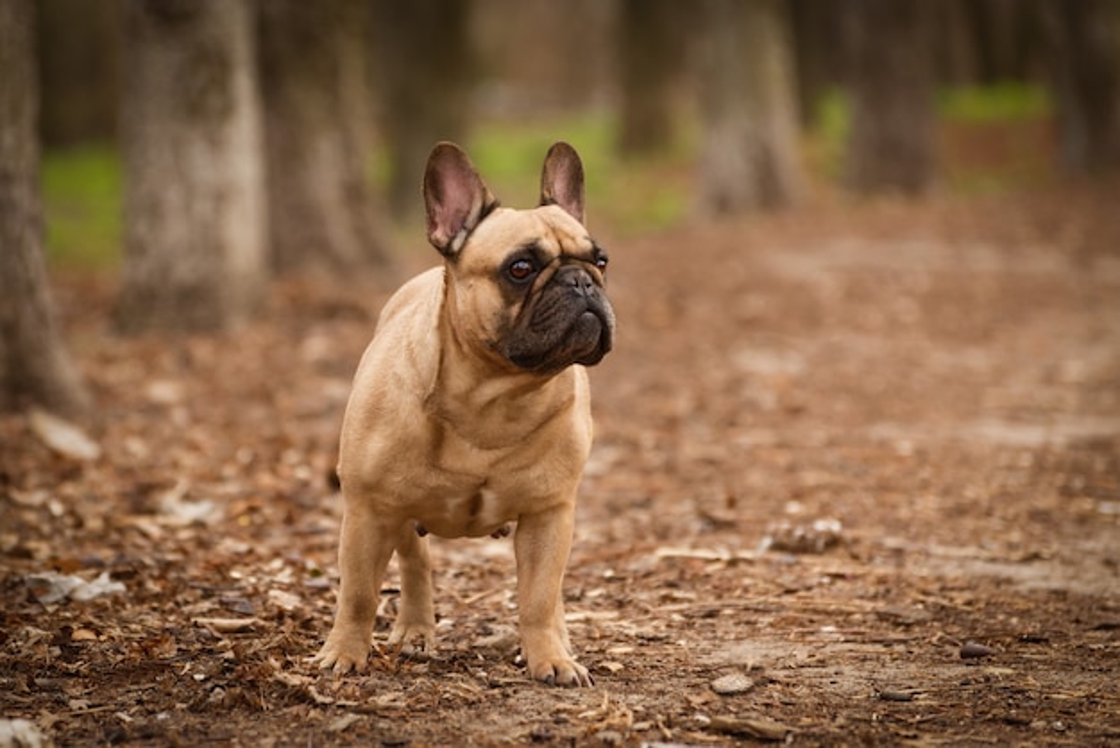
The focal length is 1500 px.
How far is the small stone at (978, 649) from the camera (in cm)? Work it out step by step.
Edges: (959, 650), (996, 651)
Physical span ≈ 13.4 cm
Span in pixels = √((996 − 959)² + (651 − 650)²) = 37 px
Distance from the camera = focal length × physical span / span in pixels = 1500 × 13.4 / 37 = 543.2 cm
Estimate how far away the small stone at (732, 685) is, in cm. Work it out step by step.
Edges: (711, 689), (754, 680)
Physical span ≈ 14.6 cm
Span in pixels = √((754 − 711)² + (689 − 680)²) = 44 px
Distance from the camera = focal length × physical span / span in pixels = 1500 × 14.6 / 44 = 497.7 cm
